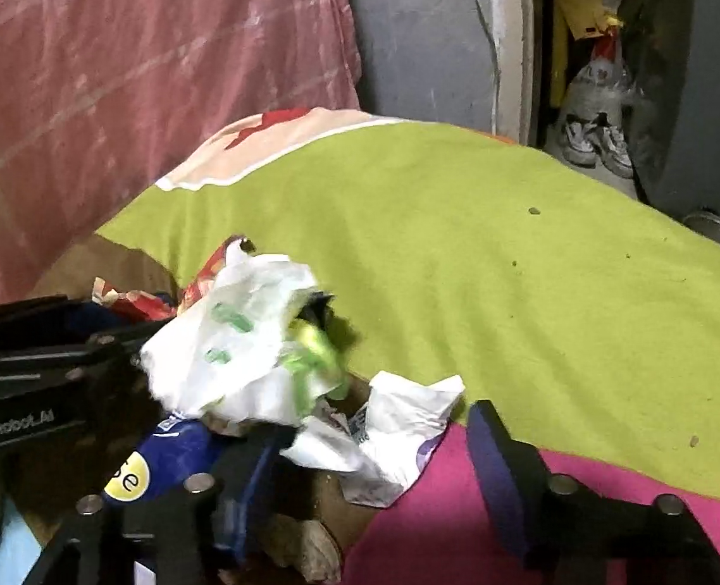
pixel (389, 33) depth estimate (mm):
520
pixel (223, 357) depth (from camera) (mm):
96
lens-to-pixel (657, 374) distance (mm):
103
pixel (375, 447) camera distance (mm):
109
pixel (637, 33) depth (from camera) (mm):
841
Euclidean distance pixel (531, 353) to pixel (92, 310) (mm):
188
